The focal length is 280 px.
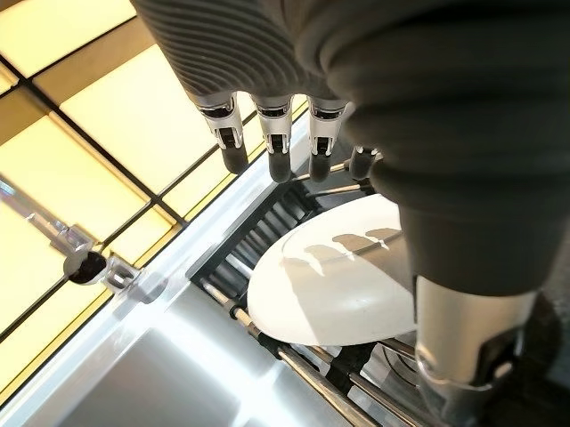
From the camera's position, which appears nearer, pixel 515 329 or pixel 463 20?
pixel 463 20

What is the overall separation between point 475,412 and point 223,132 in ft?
0.506

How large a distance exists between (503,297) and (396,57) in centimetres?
5.6

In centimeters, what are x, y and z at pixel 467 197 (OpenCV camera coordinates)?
(3.3, -0.6, 5.3)

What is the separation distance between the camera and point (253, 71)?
0.082 m

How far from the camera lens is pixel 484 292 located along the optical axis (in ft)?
0.211

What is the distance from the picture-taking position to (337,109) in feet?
0.438

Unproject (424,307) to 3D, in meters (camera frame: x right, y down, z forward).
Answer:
(0.037, 0.021, 0.077)

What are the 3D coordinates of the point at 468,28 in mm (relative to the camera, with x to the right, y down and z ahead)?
(27, -31, 43)

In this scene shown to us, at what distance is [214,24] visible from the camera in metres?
0.067

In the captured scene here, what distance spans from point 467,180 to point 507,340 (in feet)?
0.154

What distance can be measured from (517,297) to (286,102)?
115 mm

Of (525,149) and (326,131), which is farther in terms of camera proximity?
(326,131)

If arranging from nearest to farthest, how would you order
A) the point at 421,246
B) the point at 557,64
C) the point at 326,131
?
the point at 557,64 < the point at 421,246 < the point at 326,131

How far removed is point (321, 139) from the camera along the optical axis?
6.40 inches

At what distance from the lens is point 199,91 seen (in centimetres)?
9.7

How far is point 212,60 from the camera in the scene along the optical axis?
0.078 m

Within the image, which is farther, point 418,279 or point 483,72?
point 418,279

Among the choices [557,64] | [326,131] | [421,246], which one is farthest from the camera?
[326,131]

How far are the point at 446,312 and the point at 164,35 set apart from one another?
103 millimetres

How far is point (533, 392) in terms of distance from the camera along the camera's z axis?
0.098 m

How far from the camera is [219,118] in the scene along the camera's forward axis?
13.0cm

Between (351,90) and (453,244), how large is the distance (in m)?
0.040
